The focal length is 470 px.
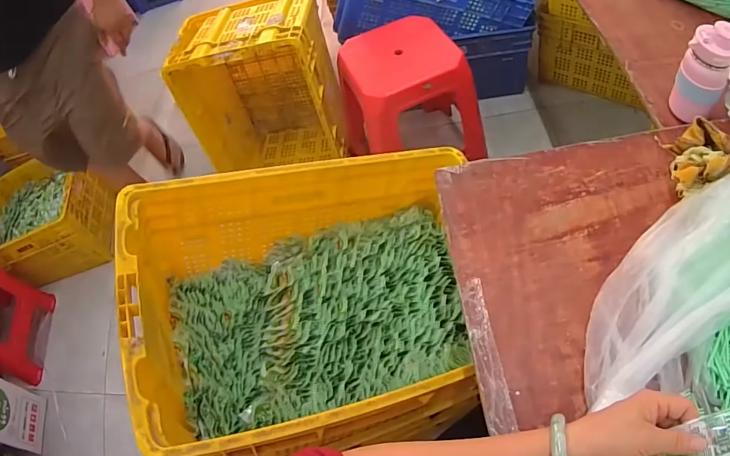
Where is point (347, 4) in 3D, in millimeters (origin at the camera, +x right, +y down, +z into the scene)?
(-68, -636, 1224)

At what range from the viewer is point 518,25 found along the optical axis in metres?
1.252

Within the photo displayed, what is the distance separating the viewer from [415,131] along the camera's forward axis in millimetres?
1567

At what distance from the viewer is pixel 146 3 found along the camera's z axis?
241.7 centimetres

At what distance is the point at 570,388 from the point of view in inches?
16.87

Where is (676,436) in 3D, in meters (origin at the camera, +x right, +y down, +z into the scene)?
(0.244, 0.182, 0.290)

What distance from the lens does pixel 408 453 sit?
357 millimetres

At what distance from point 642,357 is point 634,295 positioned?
0.266 feet

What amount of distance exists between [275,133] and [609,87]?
1180 millimetres

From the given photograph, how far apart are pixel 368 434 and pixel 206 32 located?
1068 millimetres

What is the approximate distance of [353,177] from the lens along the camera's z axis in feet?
2.568

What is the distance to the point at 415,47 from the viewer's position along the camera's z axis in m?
1.081

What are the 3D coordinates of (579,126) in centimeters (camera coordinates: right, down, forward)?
(67.2, -31.8, 132.4)

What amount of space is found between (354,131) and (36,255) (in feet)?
4.070

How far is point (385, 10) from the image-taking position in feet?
4.023

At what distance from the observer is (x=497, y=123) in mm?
1551

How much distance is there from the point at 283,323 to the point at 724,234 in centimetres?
64.1

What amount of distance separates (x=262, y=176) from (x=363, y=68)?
537 mm
